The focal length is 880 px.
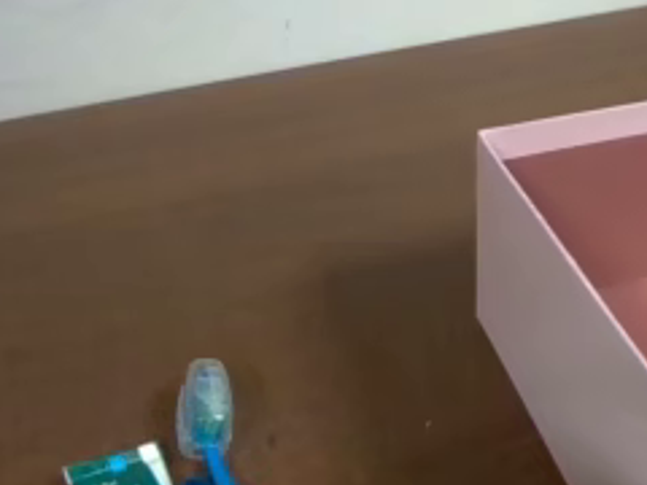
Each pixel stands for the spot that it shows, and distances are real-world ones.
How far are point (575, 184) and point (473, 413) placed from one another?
101 millimetres

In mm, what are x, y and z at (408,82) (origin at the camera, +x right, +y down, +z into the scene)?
(59, -111, 598)

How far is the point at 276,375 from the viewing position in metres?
0.367

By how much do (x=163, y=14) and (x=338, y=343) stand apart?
31.7 centimetres

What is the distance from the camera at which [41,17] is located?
58.1 centimetres

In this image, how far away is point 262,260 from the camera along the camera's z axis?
0.437 m

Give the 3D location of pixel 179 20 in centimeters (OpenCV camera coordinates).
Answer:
(-9.7, -15.2, 60.4)

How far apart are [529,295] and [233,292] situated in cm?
15.8

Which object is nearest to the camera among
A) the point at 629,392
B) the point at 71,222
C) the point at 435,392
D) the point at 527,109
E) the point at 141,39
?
the point at 629,392

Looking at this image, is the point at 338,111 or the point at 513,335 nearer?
the point at 513,335

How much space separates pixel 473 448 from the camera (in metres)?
0.323

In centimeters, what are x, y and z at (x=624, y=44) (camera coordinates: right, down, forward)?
(22.3, -14.7, 62.6)

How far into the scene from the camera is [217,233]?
0.460m

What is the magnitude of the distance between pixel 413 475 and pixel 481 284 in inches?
3.57

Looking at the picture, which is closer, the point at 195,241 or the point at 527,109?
the point at 195,241

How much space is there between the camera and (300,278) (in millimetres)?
421

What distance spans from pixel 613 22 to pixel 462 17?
4.80 inches

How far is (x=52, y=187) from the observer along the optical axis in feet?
1.709

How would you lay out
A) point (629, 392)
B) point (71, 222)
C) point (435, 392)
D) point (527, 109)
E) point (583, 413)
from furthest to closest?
point (527, 109) > point (71, 222) > point (435, 392) > point (583, 413) > point (629, 392)

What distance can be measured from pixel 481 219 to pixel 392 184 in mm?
141

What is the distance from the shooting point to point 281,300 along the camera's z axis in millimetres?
408

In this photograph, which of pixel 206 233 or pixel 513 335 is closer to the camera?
pixel 513 335

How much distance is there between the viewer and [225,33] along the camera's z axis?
2.024 ft
